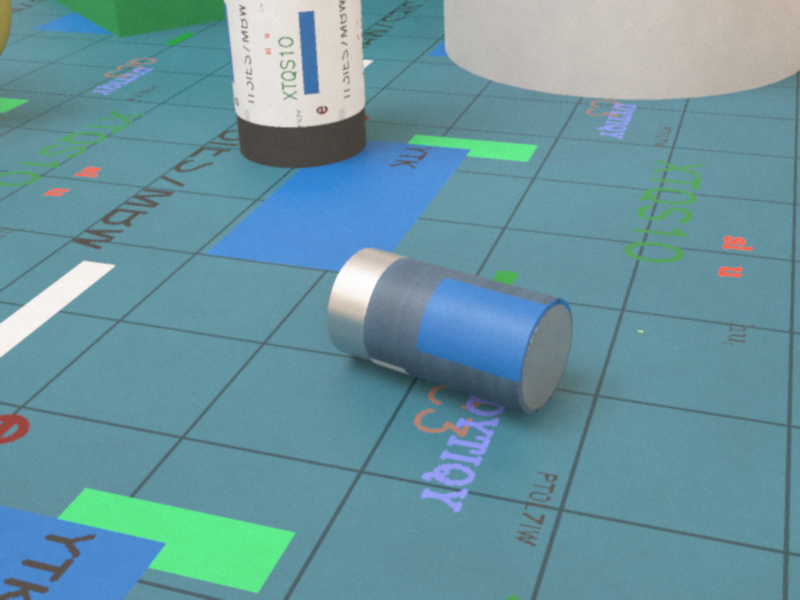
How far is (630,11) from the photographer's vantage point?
40.4 cm

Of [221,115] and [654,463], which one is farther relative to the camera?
[221,115]

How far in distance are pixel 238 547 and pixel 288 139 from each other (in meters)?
0.19

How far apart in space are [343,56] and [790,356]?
18.0 centimetres

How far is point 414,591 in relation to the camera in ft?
0.60

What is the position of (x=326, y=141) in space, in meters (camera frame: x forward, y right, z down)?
(0.363, -0.025, -0.055)

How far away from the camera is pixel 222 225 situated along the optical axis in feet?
1.06

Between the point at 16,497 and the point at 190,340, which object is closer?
the point at 16,497

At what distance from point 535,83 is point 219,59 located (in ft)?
0.50

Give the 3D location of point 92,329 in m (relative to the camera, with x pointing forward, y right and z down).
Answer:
(0.269, -0.079, 0.008)

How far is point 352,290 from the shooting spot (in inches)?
9.36

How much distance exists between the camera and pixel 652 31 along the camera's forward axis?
1.336 ft

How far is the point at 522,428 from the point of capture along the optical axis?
22.6 centimetres

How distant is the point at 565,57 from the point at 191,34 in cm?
20.7

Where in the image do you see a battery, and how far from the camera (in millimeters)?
(451,328), 224 millimeters

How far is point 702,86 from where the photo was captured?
16.53 inches

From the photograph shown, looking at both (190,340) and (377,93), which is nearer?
(190,340)

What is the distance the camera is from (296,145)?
0.36 meters
